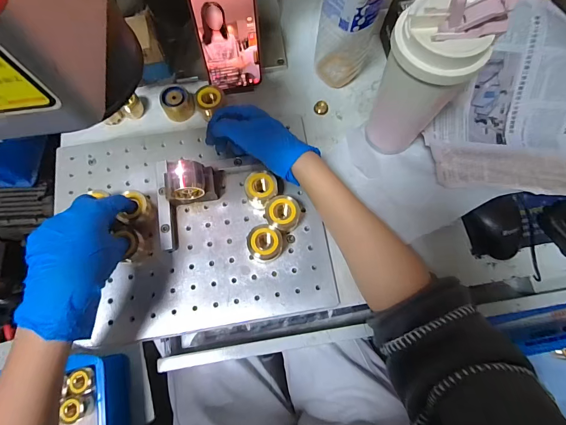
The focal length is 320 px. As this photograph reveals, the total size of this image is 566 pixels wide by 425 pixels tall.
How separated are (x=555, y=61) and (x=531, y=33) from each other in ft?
0.158

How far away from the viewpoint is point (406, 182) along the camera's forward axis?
422 mm

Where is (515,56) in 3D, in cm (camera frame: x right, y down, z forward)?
(30.2, -20.3, 41.7)

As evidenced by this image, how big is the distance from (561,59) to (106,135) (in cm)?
62.2

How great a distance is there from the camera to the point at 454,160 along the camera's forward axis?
41.4 centimetres

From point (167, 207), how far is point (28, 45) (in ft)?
1.029

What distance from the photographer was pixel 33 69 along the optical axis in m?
0.106

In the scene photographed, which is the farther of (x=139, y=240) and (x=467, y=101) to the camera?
(x=467, y=101)

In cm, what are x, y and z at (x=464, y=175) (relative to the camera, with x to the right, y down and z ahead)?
(23.1, -4.7, 40.9)

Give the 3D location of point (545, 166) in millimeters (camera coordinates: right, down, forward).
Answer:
(358, -63, 438)

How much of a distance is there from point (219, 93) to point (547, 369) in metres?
0.839

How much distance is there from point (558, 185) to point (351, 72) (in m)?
0.317

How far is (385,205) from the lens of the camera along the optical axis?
16.30 inches

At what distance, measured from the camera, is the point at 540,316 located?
2.304 ft

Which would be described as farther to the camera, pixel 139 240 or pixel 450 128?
pixel 450 128

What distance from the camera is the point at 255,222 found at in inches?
16.29

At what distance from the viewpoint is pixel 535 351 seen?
0.694 m

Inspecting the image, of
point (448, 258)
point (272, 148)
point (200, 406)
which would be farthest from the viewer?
point (200, 406)

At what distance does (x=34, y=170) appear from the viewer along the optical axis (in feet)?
2.128

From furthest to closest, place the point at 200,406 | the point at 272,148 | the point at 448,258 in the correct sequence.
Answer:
the point at 200,406 → the point at 448,258 → the point at 272,148

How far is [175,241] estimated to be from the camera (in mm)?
407

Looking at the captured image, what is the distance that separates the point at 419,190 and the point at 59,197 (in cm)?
47.3

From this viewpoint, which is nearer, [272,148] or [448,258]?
[272,148]
